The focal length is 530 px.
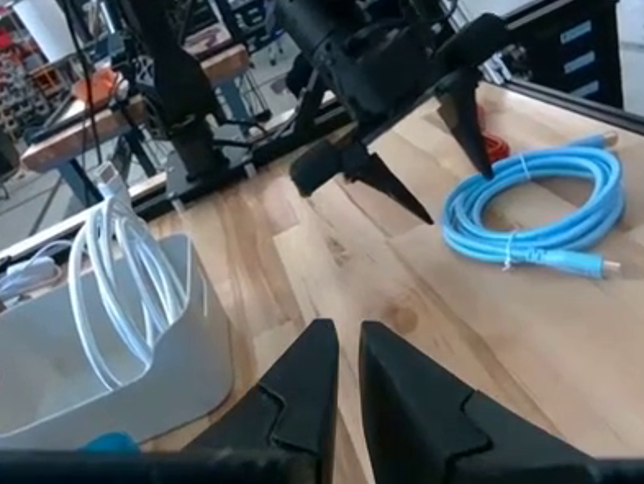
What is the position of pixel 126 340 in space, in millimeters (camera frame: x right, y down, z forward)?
(-124, 62, 330)

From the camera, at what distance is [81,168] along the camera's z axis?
168.8cm

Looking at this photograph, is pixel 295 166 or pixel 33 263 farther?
pixel 33 263

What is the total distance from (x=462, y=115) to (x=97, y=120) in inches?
57.98

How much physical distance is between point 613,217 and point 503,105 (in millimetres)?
266

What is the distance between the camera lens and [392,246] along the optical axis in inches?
17.85

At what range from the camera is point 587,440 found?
10.07 inches

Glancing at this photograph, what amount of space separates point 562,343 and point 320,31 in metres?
0.263

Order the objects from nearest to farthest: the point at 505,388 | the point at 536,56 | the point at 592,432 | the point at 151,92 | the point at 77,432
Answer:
the point at 592,432, the point at 505,388, the point at 77,432, the point at 151,92, the point at 536,56

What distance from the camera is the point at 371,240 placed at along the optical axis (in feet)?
1.557

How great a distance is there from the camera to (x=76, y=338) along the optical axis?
46.3 cm

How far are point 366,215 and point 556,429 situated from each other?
28.4 centimetres

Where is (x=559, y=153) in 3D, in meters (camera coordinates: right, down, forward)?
(0.187, -0.069, 0.427)

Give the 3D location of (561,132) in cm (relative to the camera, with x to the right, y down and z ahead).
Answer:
(22.1, -10.1, 50.3)

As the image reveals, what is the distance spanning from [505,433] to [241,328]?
0.389 metres

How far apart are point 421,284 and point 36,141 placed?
1.640 m

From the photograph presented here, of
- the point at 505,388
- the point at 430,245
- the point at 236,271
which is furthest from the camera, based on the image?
the point at 236,271

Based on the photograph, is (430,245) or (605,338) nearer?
(605,338)

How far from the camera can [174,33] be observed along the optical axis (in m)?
0.620

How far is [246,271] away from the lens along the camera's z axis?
513 millimetres

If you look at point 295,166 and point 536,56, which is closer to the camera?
point 295,166

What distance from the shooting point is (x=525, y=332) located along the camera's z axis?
0.324 meters

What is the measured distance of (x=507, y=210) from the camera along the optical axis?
17.09 inches
